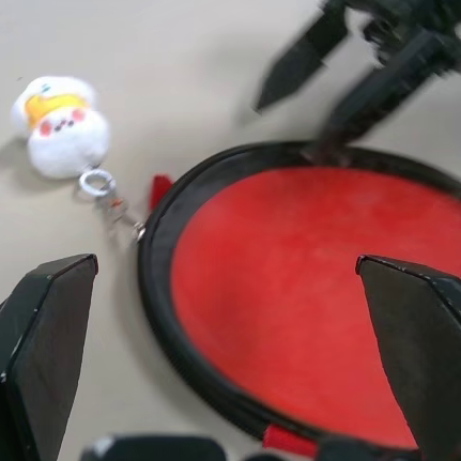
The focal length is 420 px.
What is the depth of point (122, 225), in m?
0.251
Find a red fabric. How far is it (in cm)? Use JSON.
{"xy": [269, 294], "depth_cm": 20.9}
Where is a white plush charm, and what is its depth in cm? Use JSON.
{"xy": [55, 113], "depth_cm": 25.7}
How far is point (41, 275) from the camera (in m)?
0.077
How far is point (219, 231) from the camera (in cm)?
23.2
